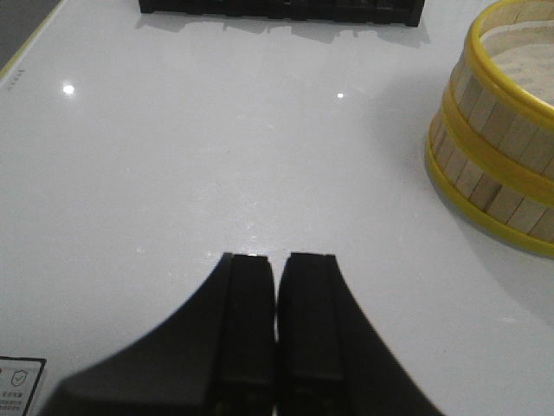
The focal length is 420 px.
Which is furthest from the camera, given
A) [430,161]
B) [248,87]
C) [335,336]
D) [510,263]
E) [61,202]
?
[248,87]

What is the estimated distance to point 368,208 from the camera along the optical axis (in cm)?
39.4

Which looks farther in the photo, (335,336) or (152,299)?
(152,299)

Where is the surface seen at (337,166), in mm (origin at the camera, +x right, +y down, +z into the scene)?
(60, -22, 429)

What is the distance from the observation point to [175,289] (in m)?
0.334

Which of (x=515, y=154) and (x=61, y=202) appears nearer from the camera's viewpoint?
(x=515, y=154)

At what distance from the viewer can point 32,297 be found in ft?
1.069

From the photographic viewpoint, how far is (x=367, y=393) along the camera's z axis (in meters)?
0.068

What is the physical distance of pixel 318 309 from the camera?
8.9 centimetres

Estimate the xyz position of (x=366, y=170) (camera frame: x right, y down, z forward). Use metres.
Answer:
(0.089, -0.018, 0.427)

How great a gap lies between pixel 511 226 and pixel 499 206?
2.1cm

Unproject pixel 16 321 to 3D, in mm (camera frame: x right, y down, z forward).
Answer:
(-192, 97, 313)

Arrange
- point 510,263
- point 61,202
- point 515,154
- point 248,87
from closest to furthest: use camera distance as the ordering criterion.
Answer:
point 515,154 → point 510,263 → point 61,202 → point 248,87

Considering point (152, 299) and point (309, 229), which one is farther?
point (309, 229)

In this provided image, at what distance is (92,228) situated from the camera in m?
0.370

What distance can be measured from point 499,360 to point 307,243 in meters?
0.163

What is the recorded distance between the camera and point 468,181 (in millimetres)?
372

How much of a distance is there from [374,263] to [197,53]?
0.368 m

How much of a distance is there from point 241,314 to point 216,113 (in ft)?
1.347

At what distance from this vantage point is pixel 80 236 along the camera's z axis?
0.364 m

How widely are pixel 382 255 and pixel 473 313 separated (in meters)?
0.080

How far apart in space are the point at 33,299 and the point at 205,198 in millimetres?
157

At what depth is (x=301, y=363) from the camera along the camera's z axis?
0.244ft
